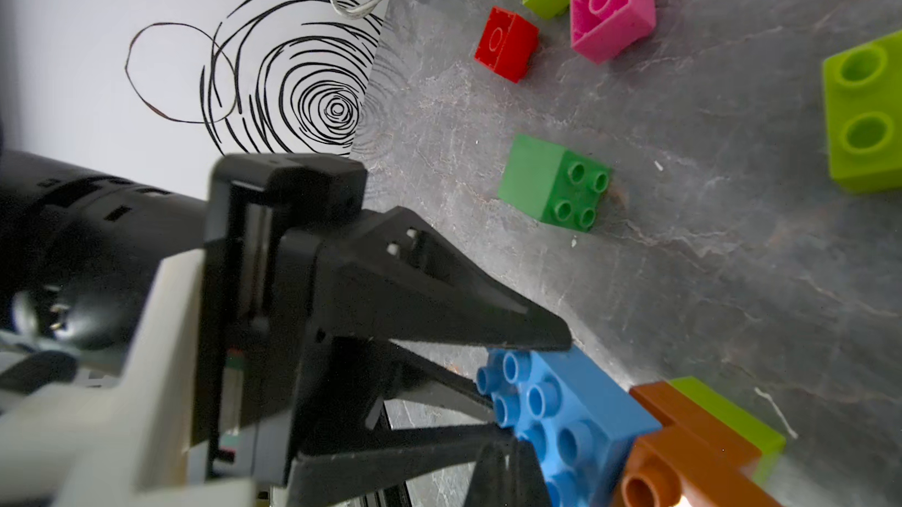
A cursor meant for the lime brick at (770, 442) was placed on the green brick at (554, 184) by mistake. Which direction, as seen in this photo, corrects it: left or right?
Right
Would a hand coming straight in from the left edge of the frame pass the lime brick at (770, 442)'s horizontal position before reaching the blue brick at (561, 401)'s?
No
